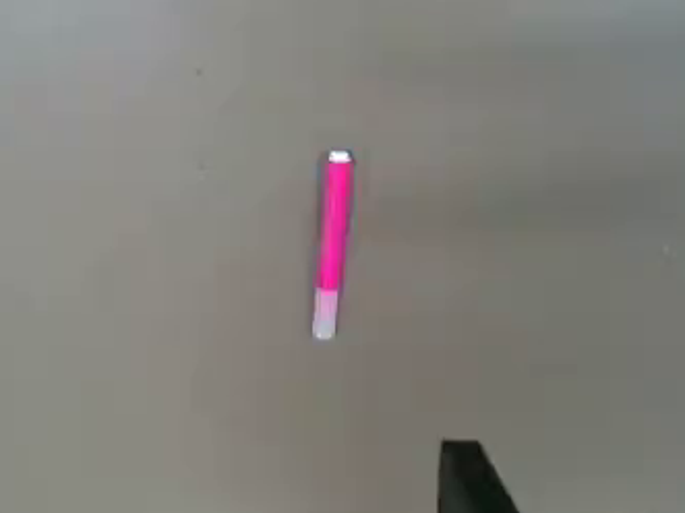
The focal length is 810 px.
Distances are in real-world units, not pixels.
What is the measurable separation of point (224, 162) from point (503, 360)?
245 millimetres

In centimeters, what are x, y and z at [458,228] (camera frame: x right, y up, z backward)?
(7.8, 2.0, -56.8)

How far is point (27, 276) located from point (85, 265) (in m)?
0.043

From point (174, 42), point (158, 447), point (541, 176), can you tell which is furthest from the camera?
point (158, 447)

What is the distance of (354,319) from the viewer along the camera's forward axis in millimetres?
581

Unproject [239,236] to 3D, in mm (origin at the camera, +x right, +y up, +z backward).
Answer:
(-73, 14, -558)

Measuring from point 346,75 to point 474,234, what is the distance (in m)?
0.142

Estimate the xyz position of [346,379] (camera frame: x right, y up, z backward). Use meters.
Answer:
(0.001, -0.088, -0.594)

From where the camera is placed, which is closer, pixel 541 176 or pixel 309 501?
pixel 541 176

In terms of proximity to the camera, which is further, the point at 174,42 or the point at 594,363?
the point at 594,363

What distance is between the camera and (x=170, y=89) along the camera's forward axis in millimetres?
526

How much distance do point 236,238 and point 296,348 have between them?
0.301 ft

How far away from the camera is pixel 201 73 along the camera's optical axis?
525mm

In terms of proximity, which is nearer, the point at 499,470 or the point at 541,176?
the point at 541,176

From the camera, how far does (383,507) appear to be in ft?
2.054

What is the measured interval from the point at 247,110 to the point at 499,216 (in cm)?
18.8

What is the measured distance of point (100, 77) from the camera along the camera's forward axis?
520mm

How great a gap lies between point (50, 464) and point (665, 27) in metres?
0.533

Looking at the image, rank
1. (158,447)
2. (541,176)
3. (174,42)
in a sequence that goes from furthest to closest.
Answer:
(158,447) → (541,176) → (174,42)

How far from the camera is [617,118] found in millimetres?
555

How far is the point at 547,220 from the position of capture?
571mm

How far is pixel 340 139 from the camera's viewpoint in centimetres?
54.4

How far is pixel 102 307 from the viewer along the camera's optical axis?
1.857 ft
